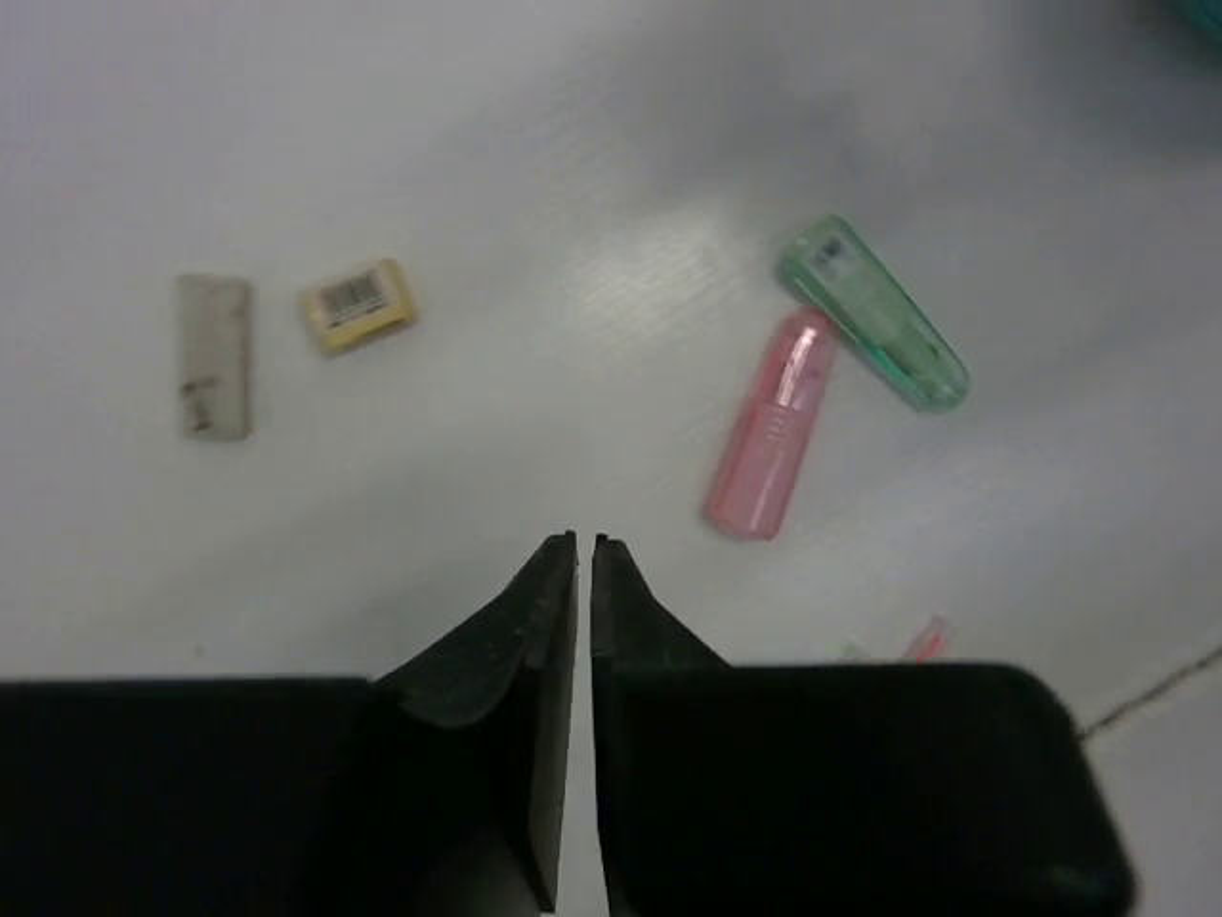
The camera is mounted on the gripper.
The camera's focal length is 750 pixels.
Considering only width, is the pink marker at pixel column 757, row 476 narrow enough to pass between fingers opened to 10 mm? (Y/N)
N
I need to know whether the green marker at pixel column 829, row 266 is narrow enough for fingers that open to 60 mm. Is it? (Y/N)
Y
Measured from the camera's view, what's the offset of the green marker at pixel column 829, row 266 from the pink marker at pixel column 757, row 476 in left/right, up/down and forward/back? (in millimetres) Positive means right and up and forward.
(+25, +74, -6)
